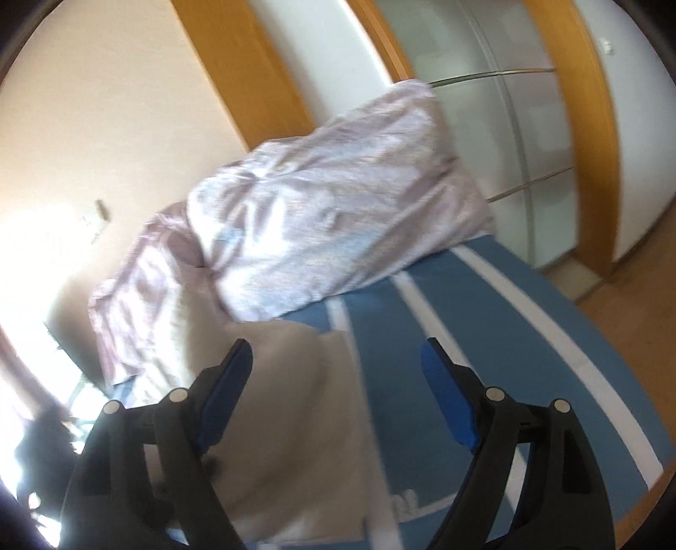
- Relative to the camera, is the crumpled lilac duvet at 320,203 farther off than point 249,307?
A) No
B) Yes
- A
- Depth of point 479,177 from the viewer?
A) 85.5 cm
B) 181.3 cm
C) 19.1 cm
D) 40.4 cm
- A
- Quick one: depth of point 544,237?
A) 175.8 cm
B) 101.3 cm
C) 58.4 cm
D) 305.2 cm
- B
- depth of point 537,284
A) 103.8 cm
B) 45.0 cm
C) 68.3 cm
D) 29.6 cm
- D
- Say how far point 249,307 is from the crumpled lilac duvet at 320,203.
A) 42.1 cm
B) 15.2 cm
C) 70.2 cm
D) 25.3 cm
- D
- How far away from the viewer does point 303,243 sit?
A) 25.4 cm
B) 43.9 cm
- B
